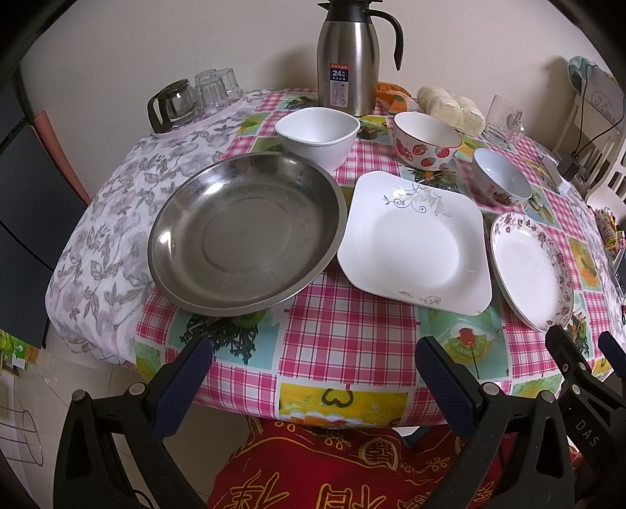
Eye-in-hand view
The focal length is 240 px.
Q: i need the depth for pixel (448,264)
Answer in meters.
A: ~0.241 m.
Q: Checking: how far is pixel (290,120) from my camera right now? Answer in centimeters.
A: ~31.1 cm.
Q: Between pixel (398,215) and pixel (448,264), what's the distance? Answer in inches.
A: ~3.3 in.
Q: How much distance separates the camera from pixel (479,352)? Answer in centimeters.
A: ~19.2 cm.
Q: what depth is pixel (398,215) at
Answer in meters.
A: ~0.276 m.
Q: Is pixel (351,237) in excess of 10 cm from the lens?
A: Yes.
